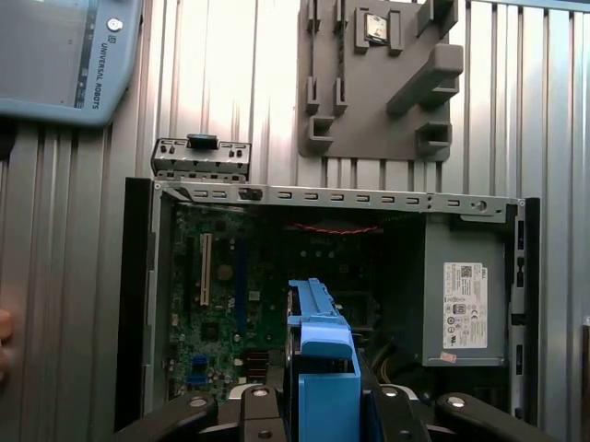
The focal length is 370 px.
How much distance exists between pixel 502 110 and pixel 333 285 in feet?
1.15

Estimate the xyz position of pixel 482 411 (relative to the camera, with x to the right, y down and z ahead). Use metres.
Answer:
(0.052, 0.051, 0.099)

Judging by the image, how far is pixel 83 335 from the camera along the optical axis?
44.7 cm

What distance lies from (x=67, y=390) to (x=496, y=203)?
524mm

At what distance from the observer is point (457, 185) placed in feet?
1.65

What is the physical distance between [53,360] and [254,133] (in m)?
0.38

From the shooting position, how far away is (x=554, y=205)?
0.52 metres

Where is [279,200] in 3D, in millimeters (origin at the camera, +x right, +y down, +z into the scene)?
(-13, -21, 302)

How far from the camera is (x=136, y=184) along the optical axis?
0.952 ft

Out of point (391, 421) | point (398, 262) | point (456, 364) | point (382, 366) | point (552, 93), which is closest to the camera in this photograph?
point (391, 421)

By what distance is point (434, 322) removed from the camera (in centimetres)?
32.6

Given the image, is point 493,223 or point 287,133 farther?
point 287,133

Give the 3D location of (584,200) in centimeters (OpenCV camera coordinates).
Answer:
(42.0, -3.7, 52.1)

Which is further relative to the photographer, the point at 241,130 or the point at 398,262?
the point at 241,130

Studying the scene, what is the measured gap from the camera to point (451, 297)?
0.33m

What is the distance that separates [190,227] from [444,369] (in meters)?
0.38

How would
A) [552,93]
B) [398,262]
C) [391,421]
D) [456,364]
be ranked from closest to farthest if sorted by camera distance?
[391,421] → [456,364] → [398,262] → [552,93]

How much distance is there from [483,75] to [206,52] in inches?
15.26

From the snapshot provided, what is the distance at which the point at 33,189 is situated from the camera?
0.45 meters

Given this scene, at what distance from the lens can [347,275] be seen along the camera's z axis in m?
0.46

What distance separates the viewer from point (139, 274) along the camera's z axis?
288 mm

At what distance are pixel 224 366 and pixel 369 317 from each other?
0.19 m
